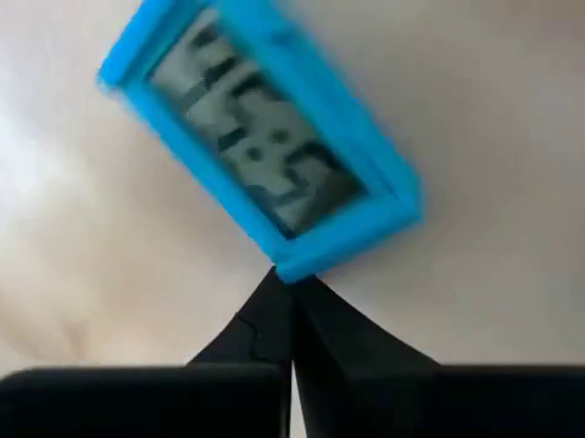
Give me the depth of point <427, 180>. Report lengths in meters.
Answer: 0.085 meters
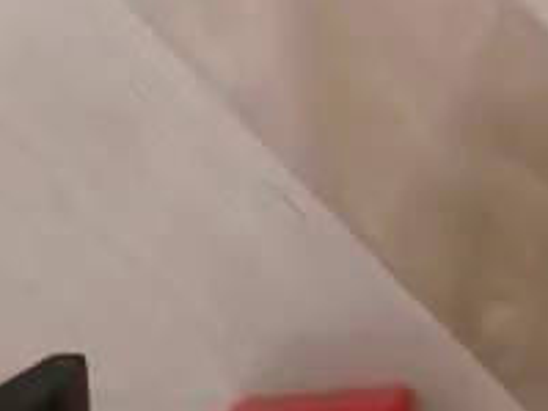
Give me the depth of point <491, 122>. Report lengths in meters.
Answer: 0.150 meters
